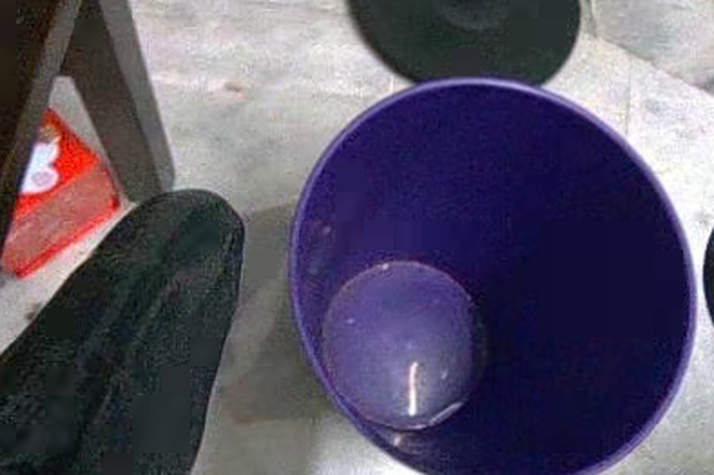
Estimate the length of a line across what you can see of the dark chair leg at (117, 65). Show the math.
Physical size: about 4.7 cm
Endpoints: (74, 78), (142, 59)
Apparent size = sqrt((142 - 74)^2 + (78 - 59)^2) = 71 px
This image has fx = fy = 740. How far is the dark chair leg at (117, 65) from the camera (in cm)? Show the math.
Depth = focal length * physical size / apparent size = 740 * 4.7 / 71 = 49.0 cm
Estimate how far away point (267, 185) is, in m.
0.767
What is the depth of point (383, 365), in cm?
71.9
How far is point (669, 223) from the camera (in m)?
0.502
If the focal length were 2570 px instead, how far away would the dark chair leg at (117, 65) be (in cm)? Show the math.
Depth = focal length * physical size / apparent size = 2570 * 4.7 / 71 = 170.1 cm
